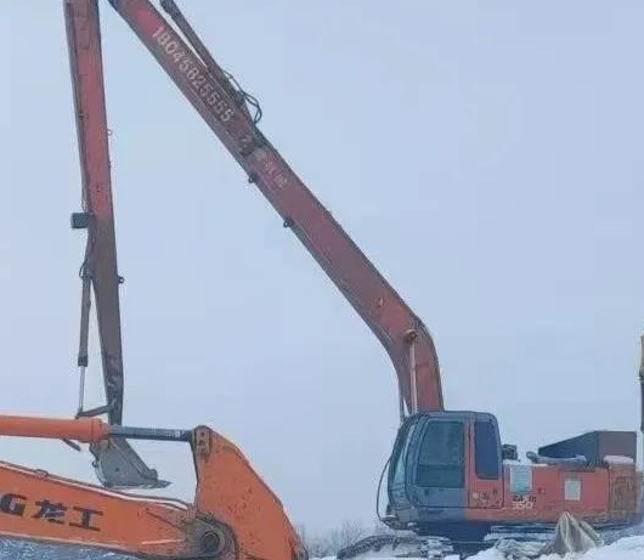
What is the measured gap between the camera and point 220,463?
27.3 ft

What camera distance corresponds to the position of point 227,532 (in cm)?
823

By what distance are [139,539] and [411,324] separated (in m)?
11.2

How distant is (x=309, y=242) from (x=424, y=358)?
2.17 metres

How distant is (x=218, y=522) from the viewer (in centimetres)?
823

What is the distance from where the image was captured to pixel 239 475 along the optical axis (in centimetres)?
836

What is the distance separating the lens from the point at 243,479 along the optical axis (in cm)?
836

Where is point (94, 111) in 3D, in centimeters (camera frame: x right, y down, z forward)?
(-253, -186, 1648)

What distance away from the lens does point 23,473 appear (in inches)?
316

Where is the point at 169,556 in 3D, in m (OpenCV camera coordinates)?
(-0.87, 1.58, 8.21)

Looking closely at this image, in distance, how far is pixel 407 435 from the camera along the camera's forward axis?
18.8m

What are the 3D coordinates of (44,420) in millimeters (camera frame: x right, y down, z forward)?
(-1559, 790, 8149)

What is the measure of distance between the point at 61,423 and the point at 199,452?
80 cm

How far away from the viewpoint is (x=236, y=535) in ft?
27.0

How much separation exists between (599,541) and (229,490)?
10.3 metres

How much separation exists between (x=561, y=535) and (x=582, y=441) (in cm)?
422

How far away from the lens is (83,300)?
1515 cm
